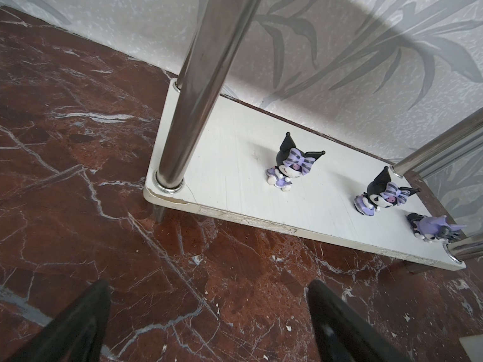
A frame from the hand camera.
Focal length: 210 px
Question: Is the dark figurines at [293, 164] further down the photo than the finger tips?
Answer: No.

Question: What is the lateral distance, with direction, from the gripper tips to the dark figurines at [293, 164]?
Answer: Right 9.3 cm.

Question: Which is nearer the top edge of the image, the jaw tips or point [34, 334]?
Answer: The jaw tips.

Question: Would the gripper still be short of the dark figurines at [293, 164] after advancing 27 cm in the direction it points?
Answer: No.

